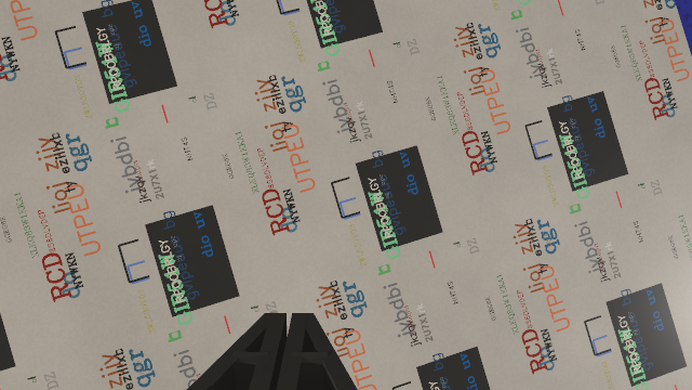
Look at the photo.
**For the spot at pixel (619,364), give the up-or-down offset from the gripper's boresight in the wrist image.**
down: 5.9 centimetres

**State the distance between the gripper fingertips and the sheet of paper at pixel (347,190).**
approx. 8.8 centimetres

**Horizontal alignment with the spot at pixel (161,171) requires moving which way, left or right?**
left

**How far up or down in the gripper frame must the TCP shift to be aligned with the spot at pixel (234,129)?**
up: 1.6 centimetres

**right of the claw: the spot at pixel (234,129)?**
no

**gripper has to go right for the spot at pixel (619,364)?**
yes

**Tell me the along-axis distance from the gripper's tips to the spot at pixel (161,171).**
approx. 8.3 centimetres

